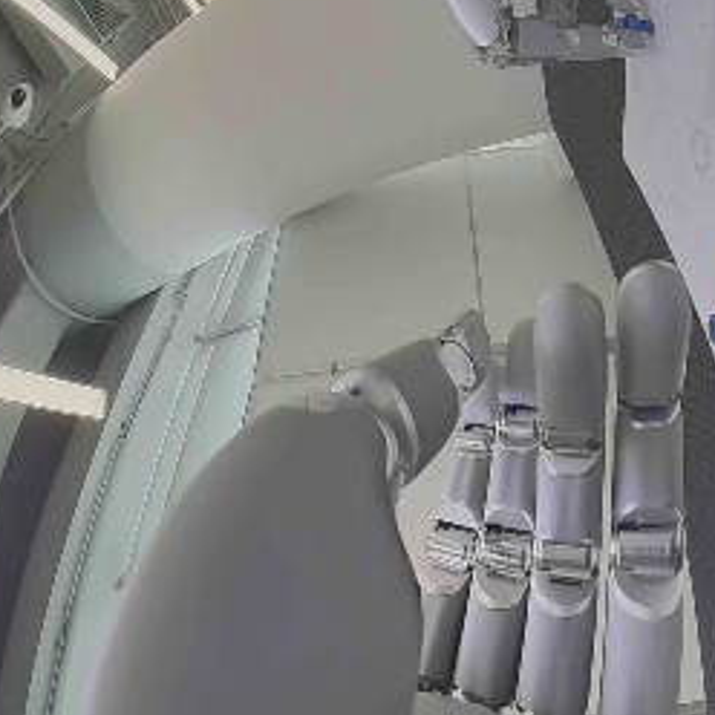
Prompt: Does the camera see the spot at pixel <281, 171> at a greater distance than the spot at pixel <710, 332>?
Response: yes

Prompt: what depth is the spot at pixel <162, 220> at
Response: 1.35 m

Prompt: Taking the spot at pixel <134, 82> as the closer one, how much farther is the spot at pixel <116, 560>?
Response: 0.31 m

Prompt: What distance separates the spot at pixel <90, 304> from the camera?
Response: 1.55 m

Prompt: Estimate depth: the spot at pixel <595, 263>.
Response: 1.18 m

